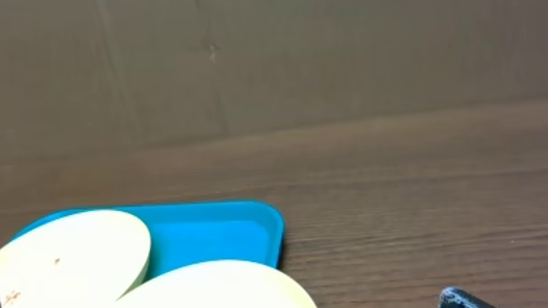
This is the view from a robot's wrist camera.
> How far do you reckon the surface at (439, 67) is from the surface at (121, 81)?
around 43.1 cm
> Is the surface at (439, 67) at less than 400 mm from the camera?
no
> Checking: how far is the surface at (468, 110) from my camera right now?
around 58.9 cm
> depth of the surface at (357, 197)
around 46.1 cm
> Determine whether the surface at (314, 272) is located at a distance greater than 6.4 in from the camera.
yes
